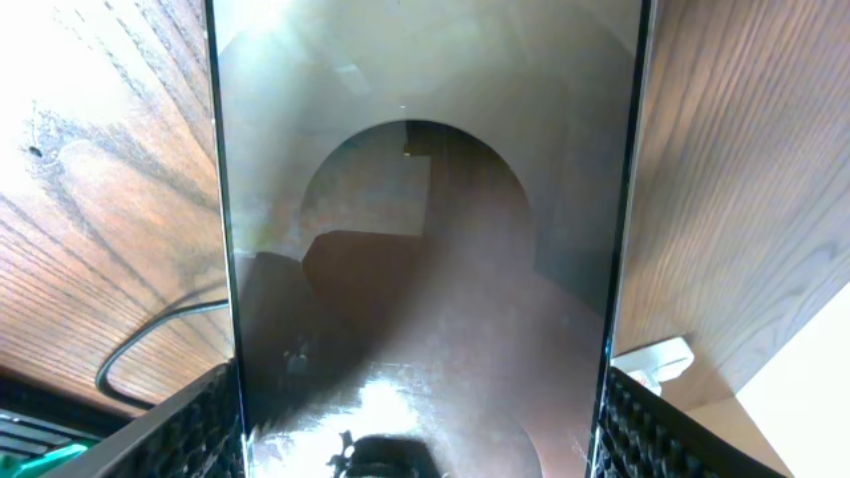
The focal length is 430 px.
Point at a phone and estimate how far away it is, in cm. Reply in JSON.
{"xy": [426, 118], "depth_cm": 7.3}
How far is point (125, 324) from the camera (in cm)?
27.5
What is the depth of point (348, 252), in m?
0.079
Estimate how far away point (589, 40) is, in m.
0.069
